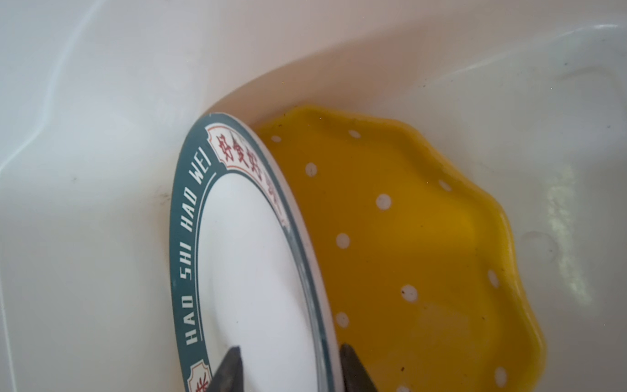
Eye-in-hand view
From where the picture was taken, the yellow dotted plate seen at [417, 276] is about 16.0 centimetres away.
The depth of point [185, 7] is 7.9 centimetres.
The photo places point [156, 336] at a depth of 19.8 centimetres.
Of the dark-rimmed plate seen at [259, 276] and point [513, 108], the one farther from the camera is point [513, 108].
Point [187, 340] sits 16.9 centimetres from the camera.
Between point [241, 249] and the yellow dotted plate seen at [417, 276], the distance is 8.8 centimetres.
